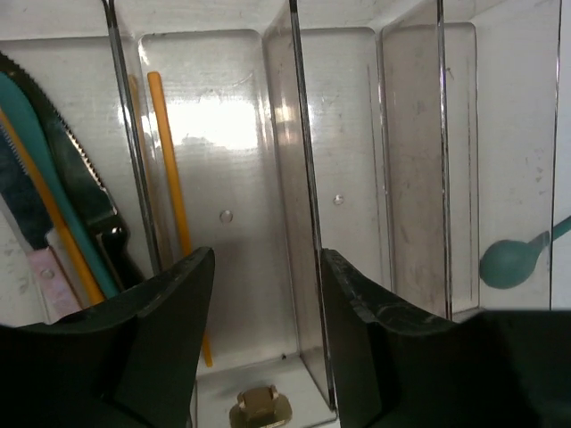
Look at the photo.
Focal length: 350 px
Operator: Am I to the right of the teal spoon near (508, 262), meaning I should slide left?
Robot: no
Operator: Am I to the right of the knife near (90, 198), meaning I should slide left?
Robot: yes
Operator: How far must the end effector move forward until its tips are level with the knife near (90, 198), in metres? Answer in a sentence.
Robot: The gripper's remaining advance to be level with the knife near (90, 198) is 0.05 metres.
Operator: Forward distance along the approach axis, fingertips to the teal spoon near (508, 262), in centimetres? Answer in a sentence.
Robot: Depth-wise, along the approach, the teal spoon near (508, 262) lies in front of the fingers by 7 centimetres.
